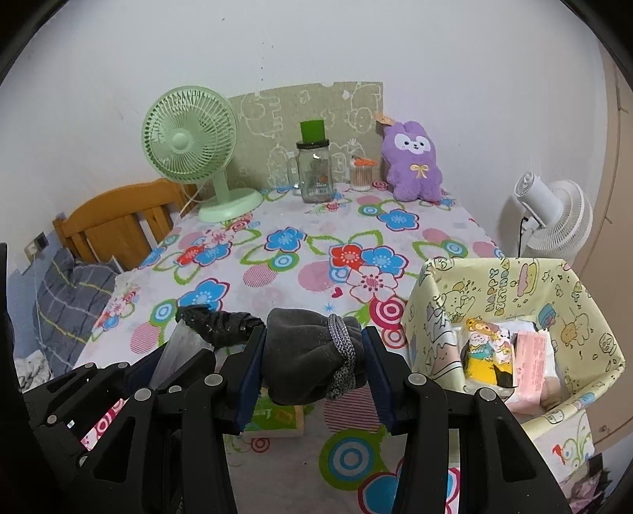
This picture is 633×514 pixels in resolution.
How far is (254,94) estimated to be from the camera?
51.9 centimetres

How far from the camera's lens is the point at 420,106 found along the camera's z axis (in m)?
0.515

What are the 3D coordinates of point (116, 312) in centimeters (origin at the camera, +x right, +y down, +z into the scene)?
(-34.6, 9.1, 31.0)

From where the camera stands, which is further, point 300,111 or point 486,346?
point 300,111

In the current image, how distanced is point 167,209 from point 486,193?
105.2cm

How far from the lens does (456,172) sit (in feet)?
1.998

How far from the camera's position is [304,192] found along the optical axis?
53.4 centimetres

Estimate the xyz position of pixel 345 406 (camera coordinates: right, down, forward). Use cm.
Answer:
(2.6, 13.4, 18.9)

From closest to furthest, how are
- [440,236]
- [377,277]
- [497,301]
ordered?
[497,301], [377,277], [440,236]

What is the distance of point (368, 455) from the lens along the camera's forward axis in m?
0.147

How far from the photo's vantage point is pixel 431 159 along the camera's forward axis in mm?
494

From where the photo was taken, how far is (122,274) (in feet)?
1.962

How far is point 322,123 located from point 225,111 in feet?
0.660

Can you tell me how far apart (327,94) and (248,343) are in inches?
24.39

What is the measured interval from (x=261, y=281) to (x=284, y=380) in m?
0.253

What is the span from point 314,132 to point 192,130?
248 millimetres

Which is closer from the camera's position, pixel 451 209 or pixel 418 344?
pixel 418 344

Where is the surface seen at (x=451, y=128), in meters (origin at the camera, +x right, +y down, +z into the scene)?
(0.373, -0.364, 0.535)

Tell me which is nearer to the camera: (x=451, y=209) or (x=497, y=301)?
(x=497, y=301)

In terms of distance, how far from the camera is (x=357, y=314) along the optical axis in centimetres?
27.7

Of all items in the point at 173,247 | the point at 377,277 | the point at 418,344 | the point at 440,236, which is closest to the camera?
the point at 418,344

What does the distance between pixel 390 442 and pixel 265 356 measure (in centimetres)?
14.7

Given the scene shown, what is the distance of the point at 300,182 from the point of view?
1.729ft
